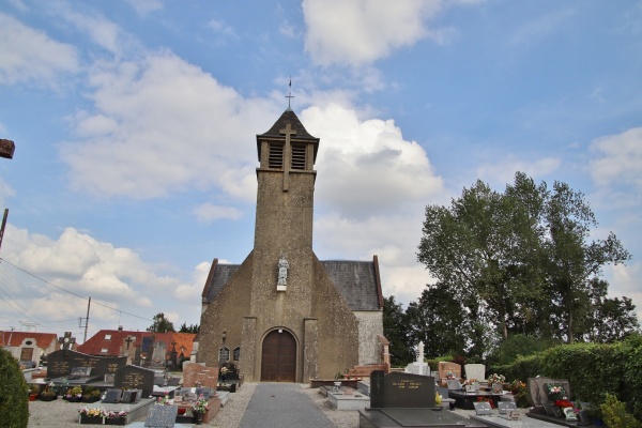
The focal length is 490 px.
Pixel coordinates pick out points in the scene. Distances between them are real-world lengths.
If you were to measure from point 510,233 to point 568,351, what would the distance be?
19125 millimetres

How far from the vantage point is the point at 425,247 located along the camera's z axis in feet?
127

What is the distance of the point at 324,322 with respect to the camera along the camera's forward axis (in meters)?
27.4

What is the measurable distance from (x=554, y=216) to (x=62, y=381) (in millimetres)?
32984

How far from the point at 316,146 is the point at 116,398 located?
62.8 feet

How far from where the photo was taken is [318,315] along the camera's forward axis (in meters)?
27.5

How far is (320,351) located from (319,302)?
268 cm

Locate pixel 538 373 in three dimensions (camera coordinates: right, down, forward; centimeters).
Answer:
(887, 651, 1992)

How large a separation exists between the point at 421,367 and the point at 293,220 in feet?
36.3

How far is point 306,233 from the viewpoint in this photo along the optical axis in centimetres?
2783

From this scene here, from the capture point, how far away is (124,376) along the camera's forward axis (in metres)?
15.3

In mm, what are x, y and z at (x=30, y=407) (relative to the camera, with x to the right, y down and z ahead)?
(-8331, 5539, 14031)

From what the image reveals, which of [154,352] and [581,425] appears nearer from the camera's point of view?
[581,425]

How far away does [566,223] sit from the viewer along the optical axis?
35.7 metres

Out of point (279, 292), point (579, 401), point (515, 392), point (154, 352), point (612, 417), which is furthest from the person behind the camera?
point (154, 352)

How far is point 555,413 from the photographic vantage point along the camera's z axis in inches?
517

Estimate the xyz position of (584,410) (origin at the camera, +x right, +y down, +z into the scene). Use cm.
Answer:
(656, 488, 1217)

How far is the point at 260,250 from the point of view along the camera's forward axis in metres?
27.5

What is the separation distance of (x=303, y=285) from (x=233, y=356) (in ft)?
18.0

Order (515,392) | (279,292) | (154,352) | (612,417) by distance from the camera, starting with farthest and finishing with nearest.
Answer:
(154,352) > (279,292) > (515,392) > (612,417)

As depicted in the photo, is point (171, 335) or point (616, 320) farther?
point (171, 335)

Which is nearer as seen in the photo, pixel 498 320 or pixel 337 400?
pixel 337 400

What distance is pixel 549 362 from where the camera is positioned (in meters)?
18.3
